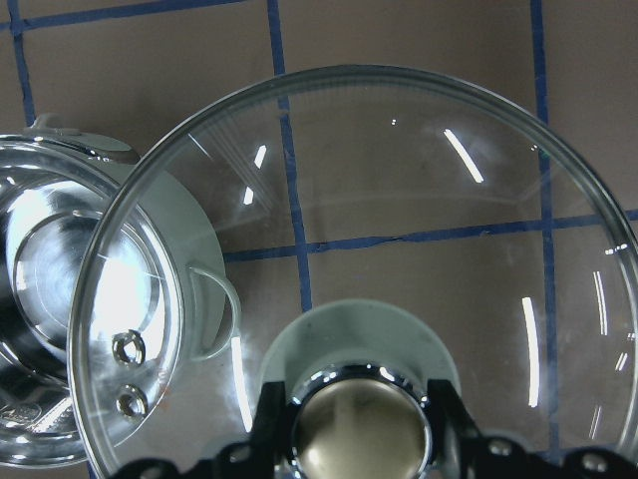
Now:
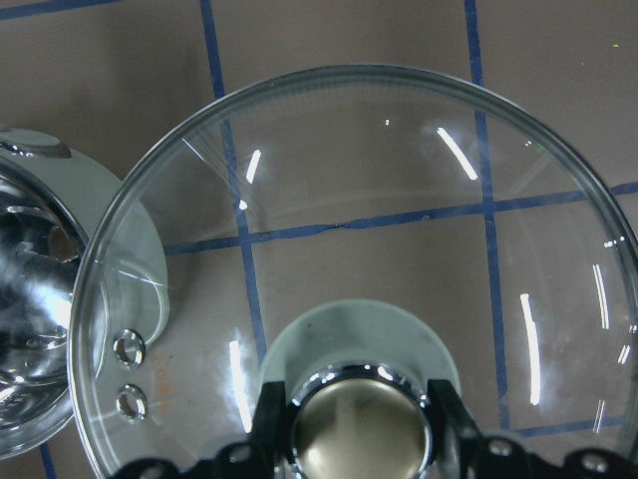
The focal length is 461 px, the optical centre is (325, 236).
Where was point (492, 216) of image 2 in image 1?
[551, 233]
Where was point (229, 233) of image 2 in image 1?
[284, 241]
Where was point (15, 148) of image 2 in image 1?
[93, 152]
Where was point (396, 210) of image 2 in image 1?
[454, 224]
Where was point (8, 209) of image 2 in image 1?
[73, 212]
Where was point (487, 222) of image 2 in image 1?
[545, 238]
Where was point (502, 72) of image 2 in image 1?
[567, 90]
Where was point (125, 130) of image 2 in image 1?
hidden
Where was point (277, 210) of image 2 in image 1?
[335, 220]
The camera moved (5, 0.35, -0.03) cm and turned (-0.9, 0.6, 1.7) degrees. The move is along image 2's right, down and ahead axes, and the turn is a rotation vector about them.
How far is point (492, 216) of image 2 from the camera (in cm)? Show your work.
Match in image 1: (551, 233)
Lens distortion: small
Without the rotation = (551, 233) rotated by (0.9, -0.6, -1.7) degrees = (545, 219)
Shift in x = 545 − 492 = 53 px
Pixels from centre = 545 − 325 = 220 px
Depth = (focal length × move right − pixels from centre × move ahead) ÷ shift = (461 × 5 − 220 × (-0.03)) ÷ 53 = (2305 − (-6.6)) ÷ 53 = 2311.6 ÷ 53 = 43.6 cm
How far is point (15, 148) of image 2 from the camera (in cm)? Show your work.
Match in image 1: (93, 152)
Lens distortion: small
Without the rotation = (93, 152) rotated by (0.9, -0.6, -1.7) degrees = (84, 151)
Shift in x = 84 − 15 = 69 px
Pixels from centre = 84 − 325 = -241 px
Depth = (focal length × move right − pixels from centre × move ahead) ÷ shift = (461 × 5 − (-241) × (-0.03)) ÷ 69 = (2305 − 7.23) ÷ 69 = 2297.77 ÷ 69 = 33.3 cm
